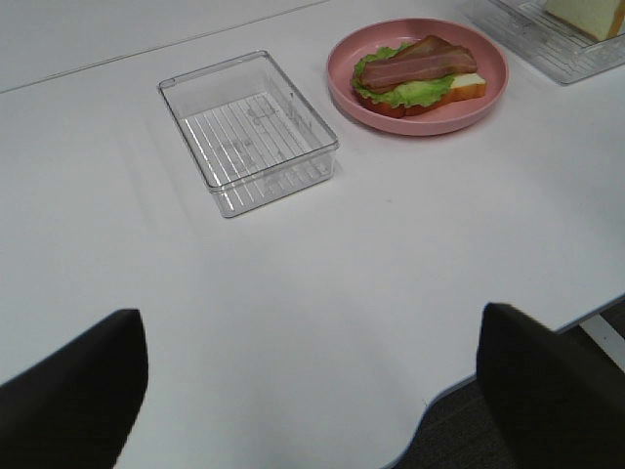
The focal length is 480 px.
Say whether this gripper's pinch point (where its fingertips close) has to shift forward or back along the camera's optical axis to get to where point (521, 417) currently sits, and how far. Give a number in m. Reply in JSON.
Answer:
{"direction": "back", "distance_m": 0.020}

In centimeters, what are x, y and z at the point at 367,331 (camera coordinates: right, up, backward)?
(4.5, -9.4, -38.4)

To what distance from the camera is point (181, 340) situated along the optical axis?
15.23 inches

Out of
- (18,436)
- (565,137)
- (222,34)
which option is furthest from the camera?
(222,34)

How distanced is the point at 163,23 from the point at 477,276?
1.895 ft

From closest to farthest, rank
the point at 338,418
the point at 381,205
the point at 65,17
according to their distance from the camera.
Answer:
the point at 338,418, the point at 381,205, the point at 65,17

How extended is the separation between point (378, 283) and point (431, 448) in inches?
30.70

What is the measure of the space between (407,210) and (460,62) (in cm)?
21.0

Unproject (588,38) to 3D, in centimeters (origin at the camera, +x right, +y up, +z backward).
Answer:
(36.1, 22.7, -63.2)

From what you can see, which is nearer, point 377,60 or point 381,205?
point 381,205

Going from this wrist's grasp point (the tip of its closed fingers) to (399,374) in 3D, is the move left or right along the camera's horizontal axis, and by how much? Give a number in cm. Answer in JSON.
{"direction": "right", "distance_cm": 6.7}

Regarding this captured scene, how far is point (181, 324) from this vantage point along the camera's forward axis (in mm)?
396

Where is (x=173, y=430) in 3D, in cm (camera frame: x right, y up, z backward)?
(-9.7, -15.3, -34.3)

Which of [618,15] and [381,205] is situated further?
[618,15]

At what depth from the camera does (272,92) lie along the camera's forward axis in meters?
0.586

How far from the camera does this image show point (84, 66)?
653 millimetres

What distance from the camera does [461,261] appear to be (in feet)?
1.388

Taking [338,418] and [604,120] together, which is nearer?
[338,418]

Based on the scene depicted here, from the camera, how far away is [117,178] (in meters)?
0.512

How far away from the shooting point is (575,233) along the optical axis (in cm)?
43.7

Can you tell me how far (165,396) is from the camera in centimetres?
35.9

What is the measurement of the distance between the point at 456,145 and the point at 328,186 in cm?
14.9

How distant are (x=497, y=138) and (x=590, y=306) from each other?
206mm

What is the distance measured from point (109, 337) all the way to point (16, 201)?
1.558ft

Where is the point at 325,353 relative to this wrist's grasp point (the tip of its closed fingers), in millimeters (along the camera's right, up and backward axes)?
(12, -77, -254)

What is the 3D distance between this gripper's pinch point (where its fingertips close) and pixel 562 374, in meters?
0.056

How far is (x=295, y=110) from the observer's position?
1.762ft
